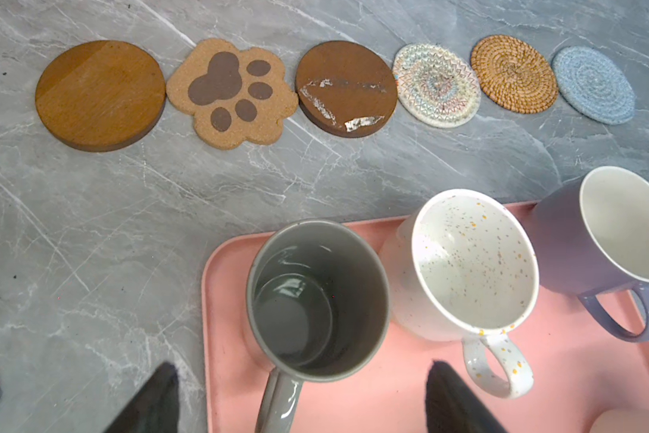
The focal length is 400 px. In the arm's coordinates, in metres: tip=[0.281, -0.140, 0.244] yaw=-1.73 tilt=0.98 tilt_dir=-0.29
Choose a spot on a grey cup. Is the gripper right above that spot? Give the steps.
Grey cup: pixel (316, 280)
Going straight down, the gripper lands at: (241, 393)
Gap right in the picture ≈ 0.054 m
Gap up in the picture ≈ 0.073 m
Picture right, in the arm's axes = (cos(yaw), sin(yaw)) = (cos(-1.73), sin(-1.73)) = (-0.159, -0.987)
Picture up, in the arm's axes = (-sin(yaw), cos(yaw)) = (0.987, -0.159)
Move = gap right * picture right + gap up * picture up = 0.054 * (-0.159, -0.987) + 0.073 * (0.987, -0.159) = (0.063, -0.065) m
New position = tip + move = (0.281, -0.140) + (0.063, -0.065) = (0.344, -0.205) m
Distance to move = sqrt(0.063^2 + (-0.065)^2) = 0.091 m
Lined up (within 0.02 m)? 0.091 >= 0.02, so no
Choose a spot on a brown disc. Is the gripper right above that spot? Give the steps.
Brown disc: pixel (102, 84)
Going straight down, the gripper lands at: (241, 393)
Gap right in the picture ≈ -0.143 m
Gap up in the picture ≈ 0.234 m
Picture right, in the arm's axes = (cos(yaw), sin(yaw)) = (cos(-1.73), sin(-1.73)) = (-0.159, -0.987)
Picture up, in the arm's axes = (-sin(yaw), cos(yaw)) = (0.987, -0.159)
Move = gap right * picture right + gap up * picture up = -0.143 * (-0.159, -0.987) + 0.234 * (0.987, -0.159) = (0.254, 0.104) m
New position = tip + move = (0.281, -0.140) + (0.254, 0.104) = (0.535, -0.036) m
Distance to move = sqrt(0.254^2 + 0.104^2) = 0.274 m
Lined up (within 0.02 m)? 0.274 >= 0.02, so no
